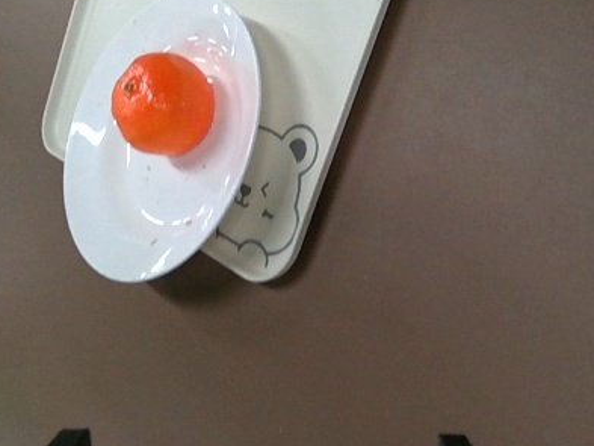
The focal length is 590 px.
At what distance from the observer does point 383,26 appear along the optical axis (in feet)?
1.200

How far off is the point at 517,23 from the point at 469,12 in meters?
0.030

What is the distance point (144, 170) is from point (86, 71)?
164 millimetres

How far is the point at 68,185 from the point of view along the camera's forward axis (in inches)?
20.83

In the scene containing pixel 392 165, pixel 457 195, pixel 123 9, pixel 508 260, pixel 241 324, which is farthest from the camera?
pixel 123 9

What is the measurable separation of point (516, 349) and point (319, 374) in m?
0.128

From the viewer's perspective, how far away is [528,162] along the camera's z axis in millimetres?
299

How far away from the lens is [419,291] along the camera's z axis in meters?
0.332

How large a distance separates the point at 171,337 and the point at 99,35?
0.316 m

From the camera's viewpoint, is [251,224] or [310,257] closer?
[310,257]

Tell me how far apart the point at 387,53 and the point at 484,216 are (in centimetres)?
12.2

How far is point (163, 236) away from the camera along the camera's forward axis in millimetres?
453

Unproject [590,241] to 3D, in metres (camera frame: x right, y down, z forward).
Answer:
(0.140, 0.009, 0.276)

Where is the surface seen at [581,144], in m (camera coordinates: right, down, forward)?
(0.139, -0.038, 0.283)

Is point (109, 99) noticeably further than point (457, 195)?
Yes

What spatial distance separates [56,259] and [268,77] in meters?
0.311

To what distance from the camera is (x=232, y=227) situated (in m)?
0.435

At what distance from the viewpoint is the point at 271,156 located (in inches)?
16.41

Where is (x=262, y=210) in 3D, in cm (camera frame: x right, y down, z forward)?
(-2.4, -0.8, 41.6)

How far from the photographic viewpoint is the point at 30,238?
24.93 inches

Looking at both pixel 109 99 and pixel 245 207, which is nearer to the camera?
pixel 245 207

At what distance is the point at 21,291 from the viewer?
0.634m

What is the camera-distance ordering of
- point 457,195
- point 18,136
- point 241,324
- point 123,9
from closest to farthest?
point 457,195
point 241,324
point 123,9
point 18,136
